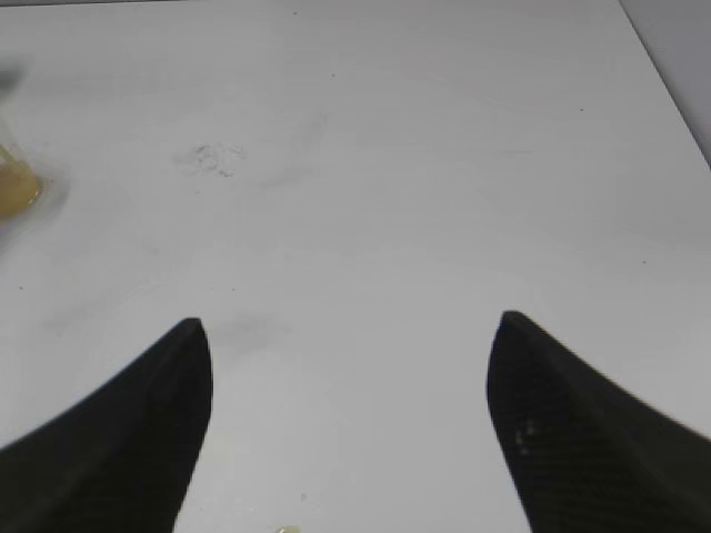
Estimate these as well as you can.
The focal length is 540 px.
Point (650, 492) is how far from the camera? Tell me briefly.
Approximately 2.6 inches.
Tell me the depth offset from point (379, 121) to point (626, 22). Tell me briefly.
Around 3.4 inches deeper.
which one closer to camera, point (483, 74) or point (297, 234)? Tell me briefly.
Point (297, 234) is closer.
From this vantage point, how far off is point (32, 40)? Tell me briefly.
Its depth is about 23.5 inches.
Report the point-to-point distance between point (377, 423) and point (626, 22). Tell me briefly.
It's about 20.2 inches.
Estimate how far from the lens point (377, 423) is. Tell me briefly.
About 13.0 inches from the camera.
